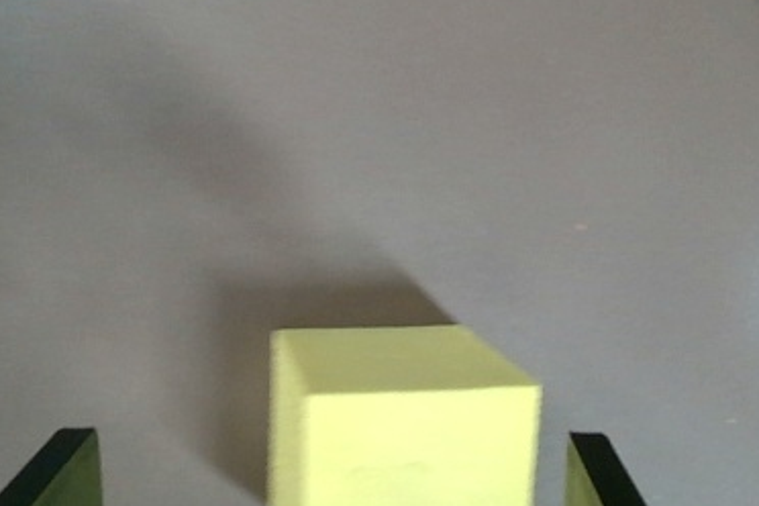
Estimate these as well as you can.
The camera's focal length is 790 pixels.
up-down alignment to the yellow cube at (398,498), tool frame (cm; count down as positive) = +2.2
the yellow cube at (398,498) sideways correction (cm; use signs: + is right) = +1.5
